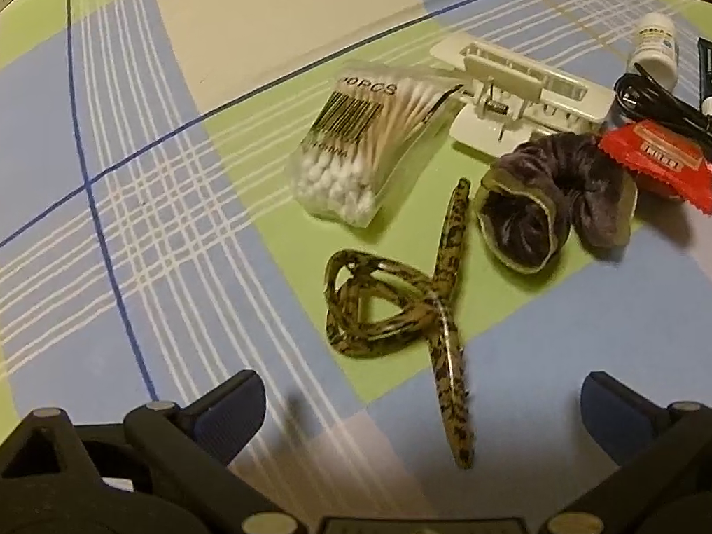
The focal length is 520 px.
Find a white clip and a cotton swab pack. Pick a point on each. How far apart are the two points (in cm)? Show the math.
White clip: at (518, 103), depth: about 21.2 cm
Cotton swab pack: at (363, 141), depth: about 20.3 cm
Offset in the image plane: about 6.7 cm
Depth offset = 21.2 - 20.3 = 0.9 cm
Straight-line distance = sqrt(offset in the image plane^2 + depth offset^2) = sqrt(6.7^2 + 0.9^2) = 6.8 cm
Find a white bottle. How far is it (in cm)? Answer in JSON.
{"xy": [657, 42], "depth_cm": 23.9}
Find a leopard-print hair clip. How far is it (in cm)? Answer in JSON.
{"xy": [426, 310], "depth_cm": 17.3}
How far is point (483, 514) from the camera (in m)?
0.165
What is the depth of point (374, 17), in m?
0.287
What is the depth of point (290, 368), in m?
0.192
